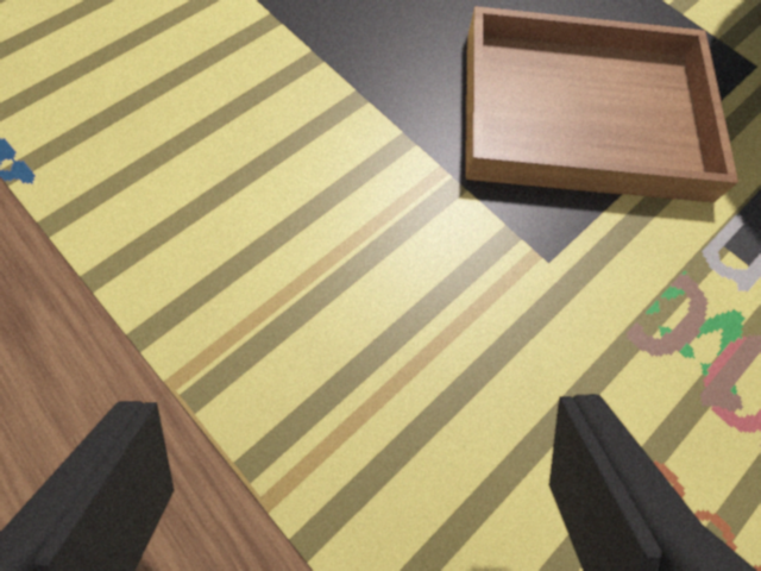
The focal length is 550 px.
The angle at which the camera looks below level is 67 deg.
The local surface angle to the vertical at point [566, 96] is 90 deg.
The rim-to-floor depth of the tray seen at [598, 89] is 0.8 centimetres.
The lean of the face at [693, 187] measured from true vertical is 0 deg.
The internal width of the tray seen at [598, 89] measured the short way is 5.1 centimetres.
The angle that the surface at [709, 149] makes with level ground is 89 deg.
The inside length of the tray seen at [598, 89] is 6.7 centimetres.
